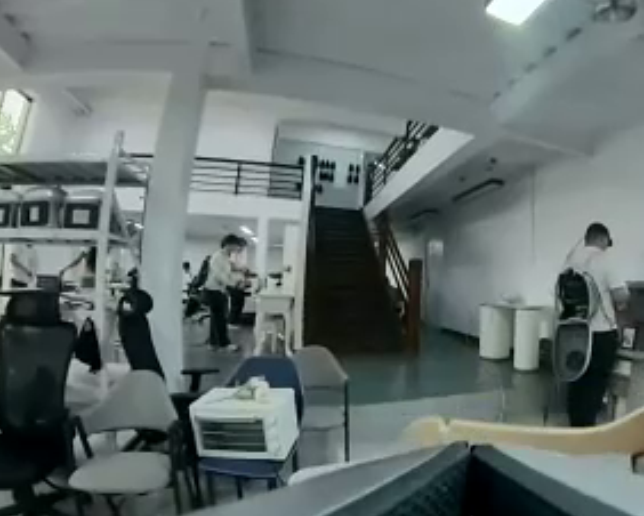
please estimate depth for the spot at x=498, y=288
In m, please.
Answer:
4.16
is the spot at x=642, y=400 nearer to camera compared to the spot at x=524, y=211
Return a boolean.
Answer:
True
What depth does the camera see the spot at x=569, y=110 at, in m?
Answer:
2.38
What's the 3D distance the spot at x=498, y=288 to the spot at x=642, y=400, in m?
Answer:
2.52
Work out how far the spot at x=467, y=37 is from the camera's viewpoint. In m, please.
Answer:
1.94
